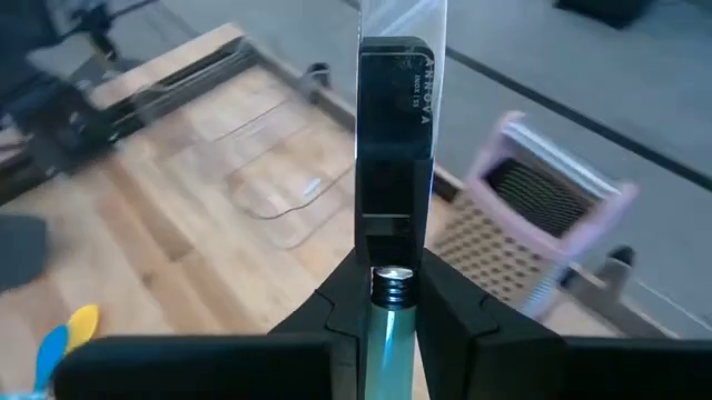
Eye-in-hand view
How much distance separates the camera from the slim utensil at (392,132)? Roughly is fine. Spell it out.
Three inches.
